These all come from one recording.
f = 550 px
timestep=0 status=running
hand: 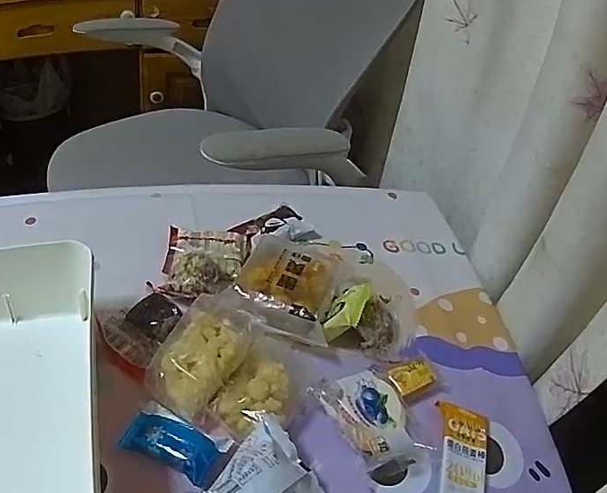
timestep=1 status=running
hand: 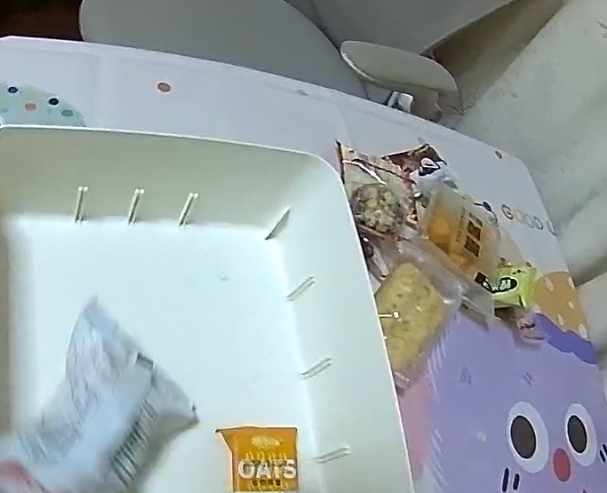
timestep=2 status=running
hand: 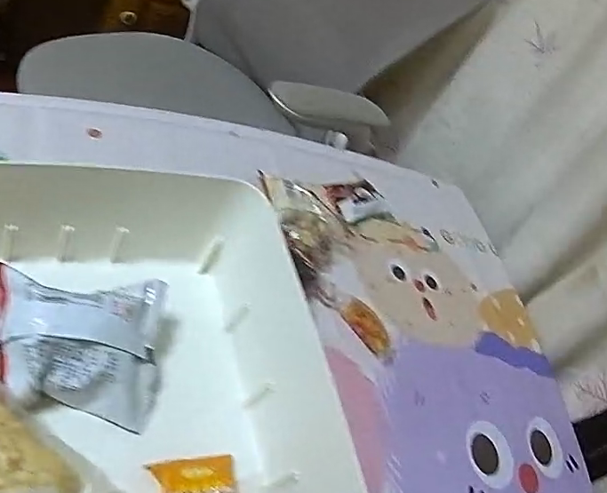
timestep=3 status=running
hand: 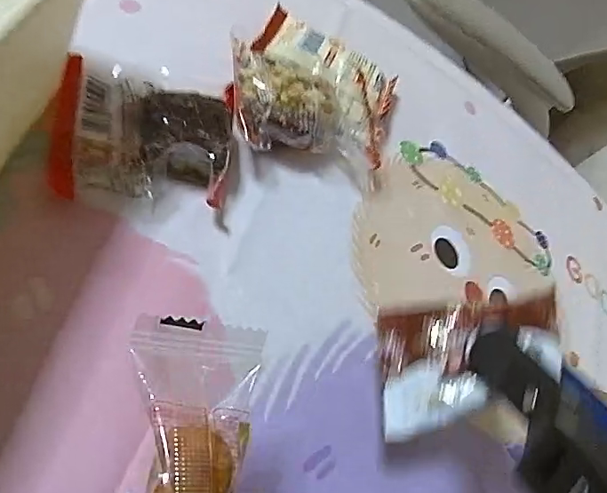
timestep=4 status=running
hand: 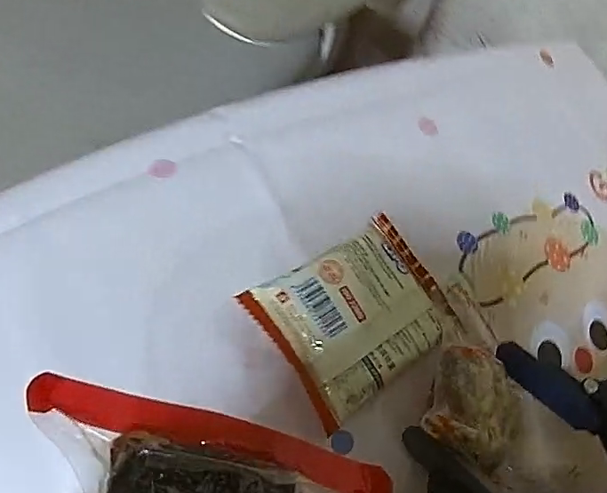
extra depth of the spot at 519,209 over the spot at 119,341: 3.4 inches
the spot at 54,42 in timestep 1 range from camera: 17.7 inches
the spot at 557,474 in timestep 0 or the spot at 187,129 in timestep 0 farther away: The spot at 187,129 in timestep 0
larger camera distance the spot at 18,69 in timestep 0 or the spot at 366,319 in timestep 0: The spot at 18,69 in timestep 0
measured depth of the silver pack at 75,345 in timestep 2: 10.7 inches
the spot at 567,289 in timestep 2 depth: 24.1 inches
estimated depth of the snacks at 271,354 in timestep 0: 17.5 inches
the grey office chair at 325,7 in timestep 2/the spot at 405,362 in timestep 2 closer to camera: The spot at 405,362 in timestep 2
